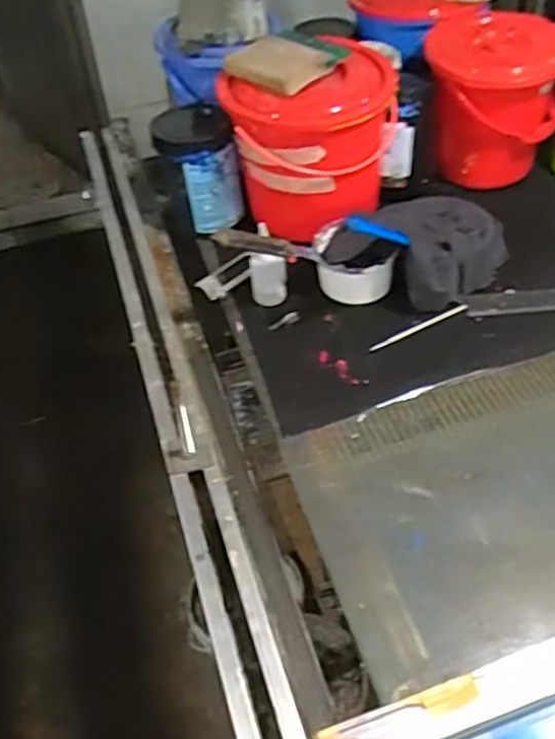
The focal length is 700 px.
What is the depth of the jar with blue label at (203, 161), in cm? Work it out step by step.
Edges: (183, 106), (223, 230)
Actual size ≈ 18.8 cm
Size in pixels = √((223 - 183)² + (230 - 106)²) = 130 px
Depth = focal length × actual size / size in pixels = 700 × 18.8 / 130 = 101.2 cm
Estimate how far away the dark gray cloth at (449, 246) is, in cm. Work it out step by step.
Edges: (416, 198), (459, 301)
Actual size ≈ 15.2 cm
Size in pixels = √((459 - 416)² + (301 - 198)²) = 112 px
Depth = focal length × actual size / size in pixels = 700 × 15.2 / 112 = 95.0 cm
